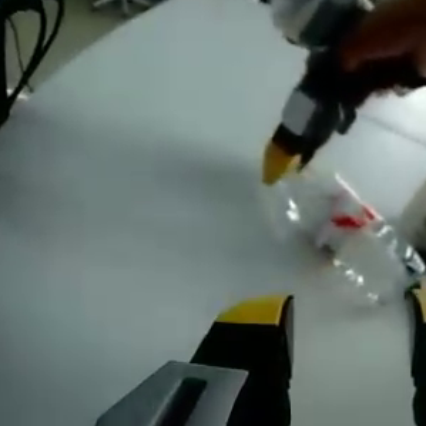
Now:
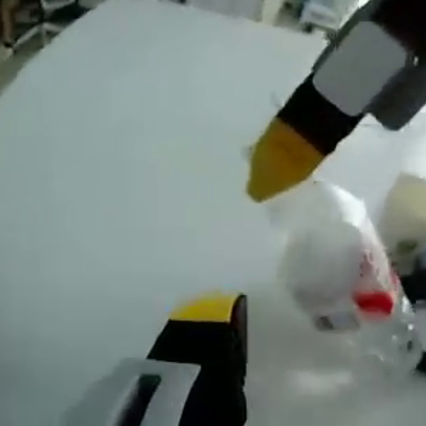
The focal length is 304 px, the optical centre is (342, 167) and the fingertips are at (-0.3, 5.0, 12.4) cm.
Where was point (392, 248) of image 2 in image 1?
[421, 222]
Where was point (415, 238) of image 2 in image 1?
out of view
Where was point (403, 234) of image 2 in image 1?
out of view
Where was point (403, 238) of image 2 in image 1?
out of view
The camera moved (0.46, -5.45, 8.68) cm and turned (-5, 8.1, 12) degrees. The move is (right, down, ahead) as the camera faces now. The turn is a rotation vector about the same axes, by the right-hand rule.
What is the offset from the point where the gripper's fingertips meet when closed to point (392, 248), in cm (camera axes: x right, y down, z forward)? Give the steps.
Same point in image 1: (421, 222)
Lens distortion: small
Without the rotation = (421, 222) rotated by (5, -8.1, -12) degrees = (383, 181)
Disparity in y = 181 − 248 = -67 px
Pixels from centre = 181 − 167 = 14 px
Depth = (focal length × move down − pixels from centre × move ahead) ÷ disparity = (304 × (-5.45) − 14 × 8.68) ÷ (-67) = (-1656.8 − 121.52) ÷ (-67) = -1778.32 ÷ (-67) = 26.5 cm
Right of the camera ≈ 4.5 cm
Down from the camera ≈ 7.3 cm
Offset = (right, down, depth) − fingertips = (4.5, 7.3, 26.5) − (-0.3, 5.0, 12.4) = (4.8, 2.3, 14.1) cm
Between the fingers? no
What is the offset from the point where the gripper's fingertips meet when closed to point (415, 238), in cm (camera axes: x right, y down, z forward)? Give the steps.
Same point in image 1: out of view, so can't triangulate
Depth ≈ 25.3 cm
Right of the camera ≈ 6.3 cm
Down from the camera ≈ 6.1 cm
Offset = (right, down, depth) − fingertips = (6.3, 6.1, 25.3) − (-0.3, 5.0, 12.4) = (6.6, 1.1, 12.9) cm
Between the fingers? no
